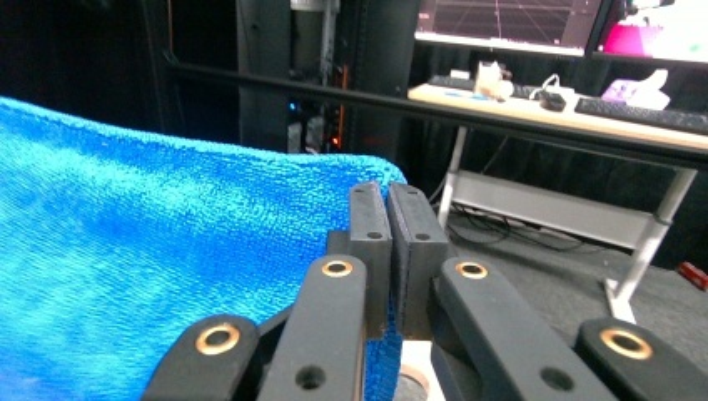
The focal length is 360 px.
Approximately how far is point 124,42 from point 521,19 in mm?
1388

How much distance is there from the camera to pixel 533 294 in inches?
56.31

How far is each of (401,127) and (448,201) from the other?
0.371 metres

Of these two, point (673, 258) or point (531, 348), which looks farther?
point (673, 258)

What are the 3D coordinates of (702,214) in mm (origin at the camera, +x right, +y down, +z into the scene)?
(1488, 62, 1540)

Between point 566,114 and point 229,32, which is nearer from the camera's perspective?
point 566,114

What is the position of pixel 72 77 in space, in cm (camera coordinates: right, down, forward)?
(-94.4, -41.2, 121.1)

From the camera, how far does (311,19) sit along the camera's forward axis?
1774mm

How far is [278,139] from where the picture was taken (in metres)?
1.489

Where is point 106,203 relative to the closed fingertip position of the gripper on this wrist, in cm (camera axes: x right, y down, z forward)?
(-13.3, -0.5, 6.9)

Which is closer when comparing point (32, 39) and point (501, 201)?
point (32, 39)

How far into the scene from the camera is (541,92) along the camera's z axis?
114.8cm

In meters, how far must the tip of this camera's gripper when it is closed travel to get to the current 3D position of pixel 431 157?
1.835

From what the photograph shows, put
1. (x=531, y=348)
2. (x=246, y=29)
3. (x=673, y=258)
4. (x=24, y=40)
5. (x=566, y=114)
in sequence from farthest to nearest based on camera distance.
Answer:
(x=673, y=258) > (x=246, y=29) > (x=24, y=40) > (x=566, y=114) > (x=531, y=348)

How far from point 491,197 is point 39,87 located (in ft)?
5.394

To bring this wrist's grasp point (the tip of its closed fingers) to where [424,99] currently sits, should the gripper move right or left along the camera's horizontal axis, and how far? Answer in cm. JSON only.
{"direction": "right", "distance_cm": 19.7}

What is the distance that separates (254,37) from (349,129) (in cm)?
73.6

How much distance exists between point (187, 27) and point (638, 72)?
1560 mm

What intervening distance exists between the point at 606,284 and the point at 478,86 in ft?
3.392

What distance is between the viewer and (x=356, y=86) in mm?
1867

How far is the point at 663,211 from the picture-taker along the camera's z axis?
1.221 meters

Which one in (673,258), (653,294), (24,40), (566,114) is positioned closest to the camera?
(566,114)

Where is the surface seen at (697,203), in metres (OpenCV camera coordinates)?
(1.461, 0.012, 1.533)

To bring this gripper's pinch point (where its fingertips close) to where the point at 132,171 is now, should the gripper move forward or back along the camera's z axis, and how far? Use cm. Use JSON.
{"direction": "forward", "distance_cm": 6.7}

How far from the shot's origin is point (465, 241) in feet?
5.735

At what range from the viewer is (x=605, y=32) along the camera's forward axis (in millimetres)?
1155

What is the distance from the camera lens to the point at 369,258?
0.266 feet
